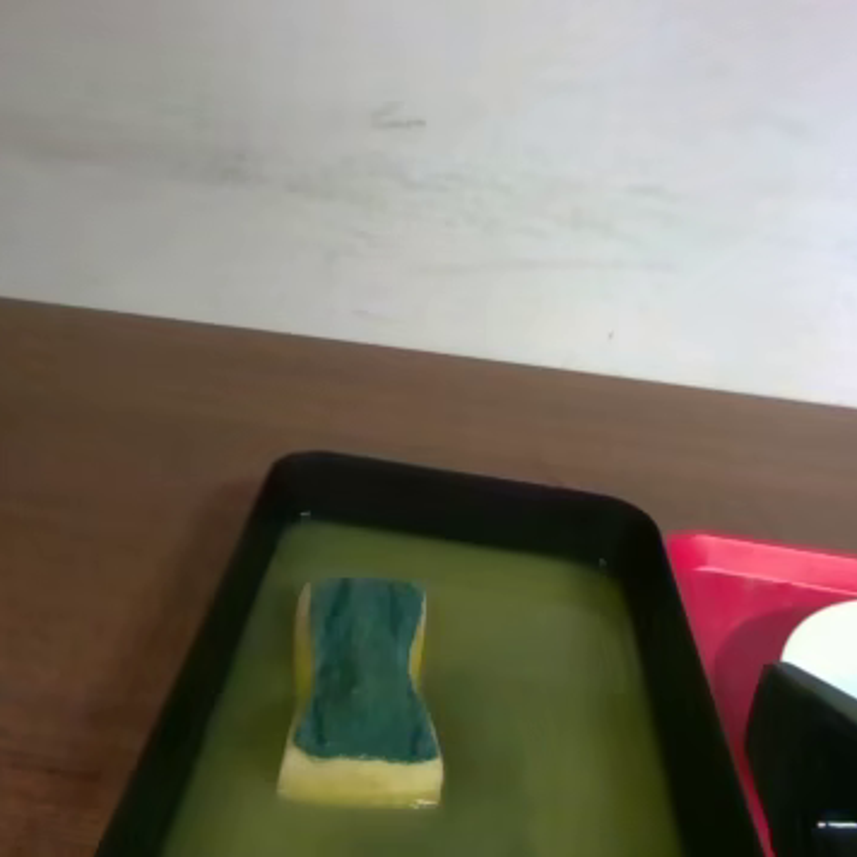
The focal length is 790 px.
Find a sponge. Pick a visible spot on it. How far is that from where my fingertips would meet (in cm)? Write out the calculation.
Where the fingertips would meet: pixel (363, 711), depth ≈ 9.5 cm
Sponge: pixel (359, 754), depth ≈ 25.5 cm
Forward = object depth - fingertip depth = 25.5 - 9.5 = 16.0 cm
Right of the fingertips ≈ -0.3 cm
Down from the fingertips ≈ 7.1 cm
Distance = √(forward² + right² + down²) = √(16.0² + (-0.3)² + 7.1²) = 17.5 cm
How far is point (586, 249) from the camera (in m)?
0.593
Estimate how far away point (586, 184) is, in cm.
56.9
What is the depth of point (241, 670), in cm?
31.3
